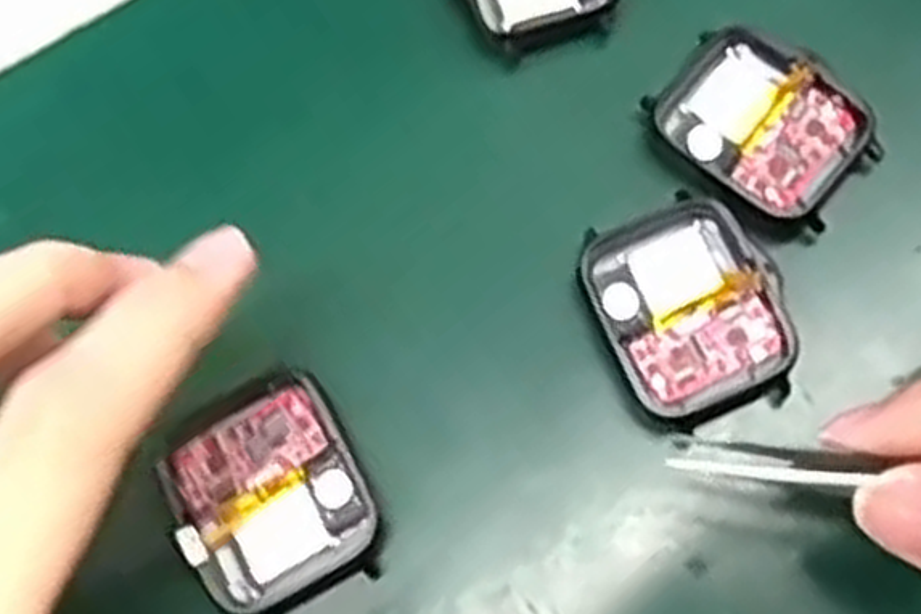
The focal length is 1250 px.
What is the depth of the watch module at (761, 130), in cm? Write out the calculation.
Opposite edges: (708, 32), (873, 164)
True size ≈ 4.8 cm
Size in pixels = √((873 − 708)² + (164 − 32)²) = 211 px
Depth = focal length × true size / size in pixels = 1250 × 4.8 / 211 = 28.4 cm
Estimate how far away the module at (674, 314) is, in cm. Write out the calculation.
Opposite edges: (653, 212), (729, 410)
True size ≈ 4.6 cm
Size in pixels = √((729 − 653)² + (410 − 212)²) = 212 px
Depth = focal length × true size / size in pixels = 1250 × 4.6 / 212 = 27.1 cm
